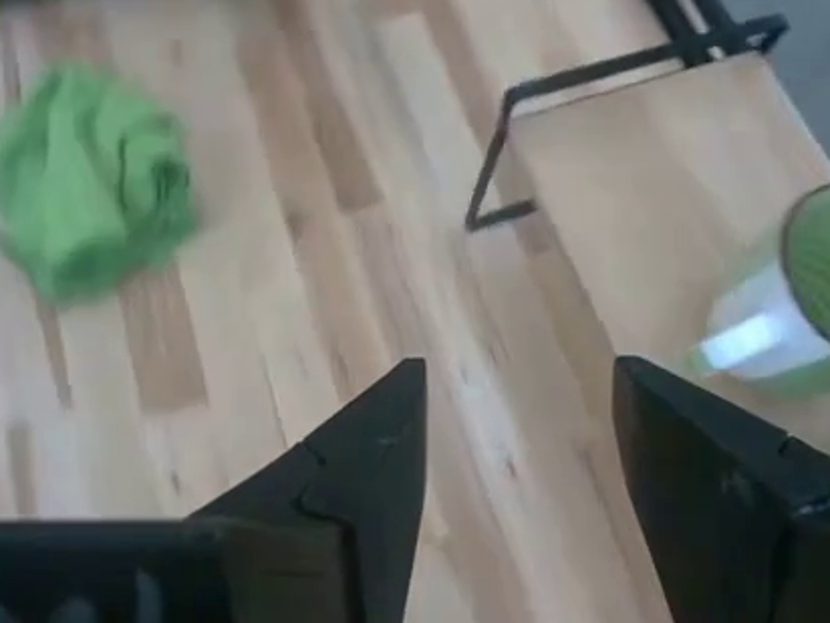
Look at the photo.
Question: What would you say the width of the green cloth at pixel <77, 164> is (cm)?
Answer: 15.6

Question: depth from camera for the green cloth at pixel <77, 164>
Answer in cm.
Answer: 47.8

